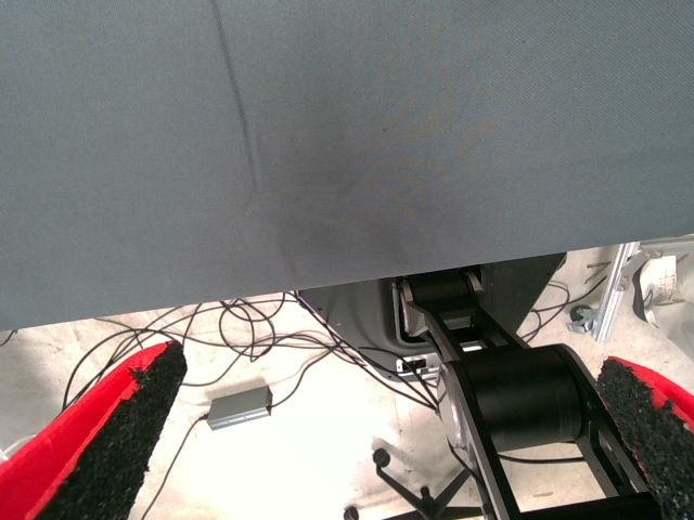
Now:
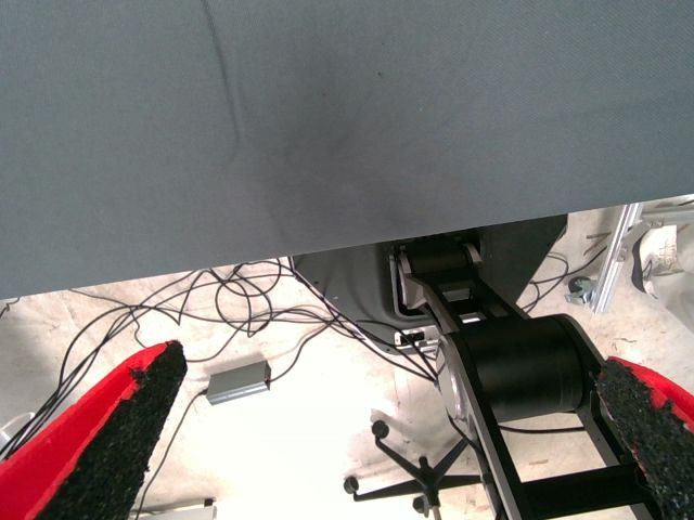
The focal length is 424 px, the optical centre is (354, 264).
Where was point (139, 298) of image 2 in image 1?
[144, 321]
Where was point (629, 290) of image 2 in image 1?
[631, 319]
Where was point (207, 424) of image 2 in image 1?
[207, 448]
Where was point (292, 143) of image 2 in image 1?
[303, 189]
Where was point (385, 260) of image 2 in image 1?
[388, 287]
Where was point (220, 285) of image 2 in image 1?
[224, 310]
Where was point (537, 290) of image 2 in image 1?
[538, 318]
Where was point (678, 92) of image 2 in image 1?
[654, 146]
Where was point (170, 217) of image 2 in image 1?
[190, 254]
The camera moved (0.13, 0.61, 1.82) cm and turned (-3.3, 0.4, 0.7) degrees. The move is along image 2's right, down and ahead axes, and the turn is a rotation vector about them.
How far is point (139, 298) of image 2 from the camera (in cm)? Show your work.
Match in image 1: (144, 321)
Lens distortion: small
Corrected for the turn = (144, 321) rotated by (3.3, -0.4, -0.7) degrees = (142, 299)
Disparity in x = 142 - 139 = 3 px, too small to triangulate
Depth by eye ≈ 129.4 cm
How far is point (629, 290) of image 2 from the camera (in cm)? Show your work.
Match in image 1: (631, 319)
Lens distortion: small
Corrected for the turn = (631, 319) rotated by (3.3, -0.4, -0.7) degrees = (626, 291)
Disparity in x = 626 - 629 = -3 px, too small to triangulate
Depth by eye ≈ 139.7 cm
